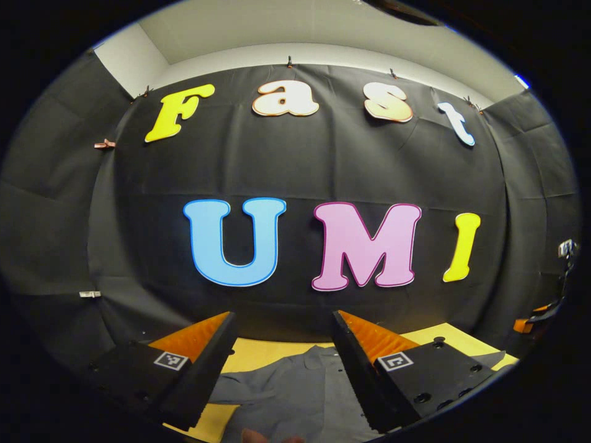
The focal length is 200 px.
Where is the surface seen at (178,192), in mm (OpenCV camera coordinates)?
(-401, -114, 585)

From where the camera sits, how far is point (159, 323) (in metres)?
0.572

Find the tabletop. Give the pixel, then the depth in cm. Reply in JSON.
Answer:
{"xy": [255, 355], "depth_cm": 57.1}

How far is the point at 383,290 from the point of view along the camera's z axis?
585 millimetres

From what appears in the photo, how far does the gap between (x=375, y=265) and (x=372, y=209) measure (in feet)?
0.656

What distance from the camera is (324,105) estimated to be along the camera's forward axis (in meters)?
0.589

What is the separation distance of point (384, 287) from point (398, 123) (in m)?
0.666

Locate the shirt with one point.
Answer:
(292, 394)

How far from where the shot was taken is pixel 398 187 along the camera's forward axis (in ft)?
1.883

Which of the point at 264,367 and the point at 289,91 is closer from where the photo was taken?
the point at 264,367

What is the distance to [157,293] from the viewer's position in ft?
1.942

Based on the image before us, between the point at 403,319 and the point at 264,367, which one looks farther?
the point at 403,319

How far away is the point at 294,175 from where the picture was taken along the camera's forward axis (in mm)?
586

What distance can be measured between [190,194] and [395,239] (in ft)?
2.261

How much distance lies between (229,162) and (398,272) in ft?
2.264

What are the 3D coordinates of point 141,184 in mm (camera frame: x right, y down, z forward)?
(-590, -169, 580)

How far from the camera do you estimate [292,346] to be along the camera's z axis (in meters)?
0.644

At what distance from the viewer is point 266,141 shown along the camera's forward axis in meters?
0.591
